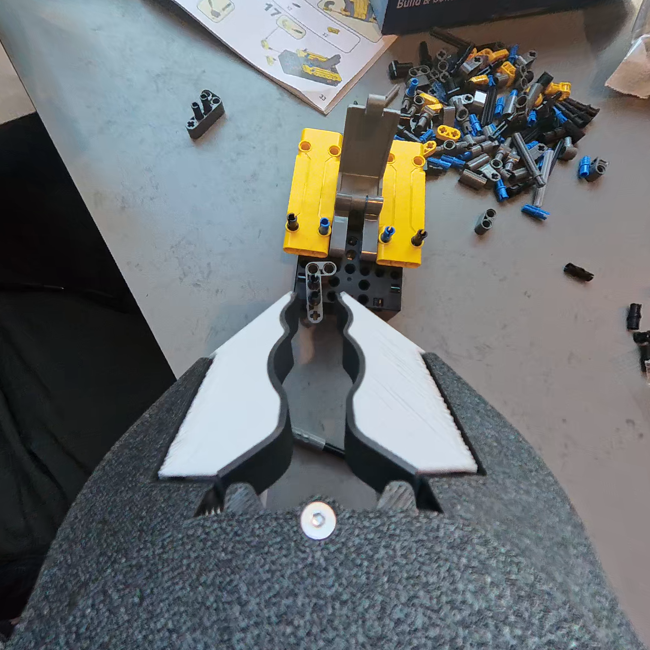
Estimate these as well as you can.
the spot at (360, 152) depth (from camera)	15.0 cm
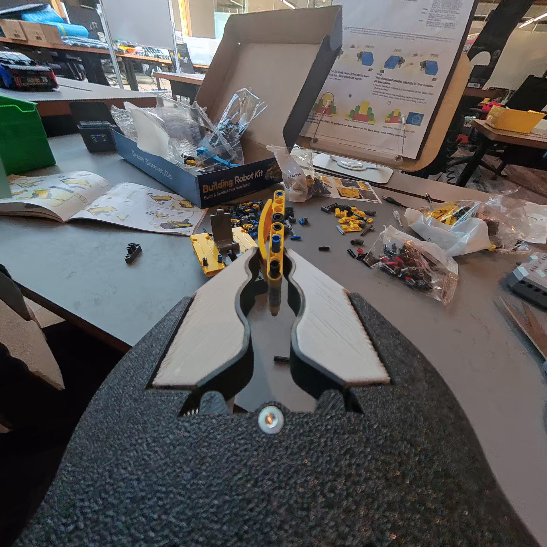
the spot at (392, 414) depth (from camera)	5.7 cm
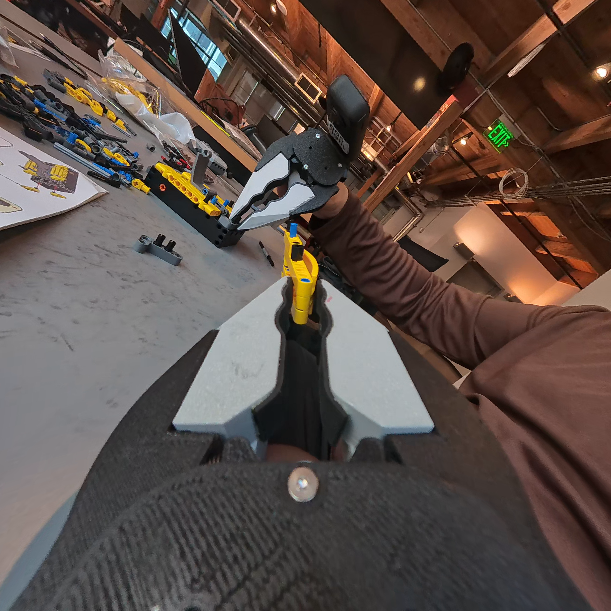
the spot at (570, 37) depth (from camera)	213.5 cm
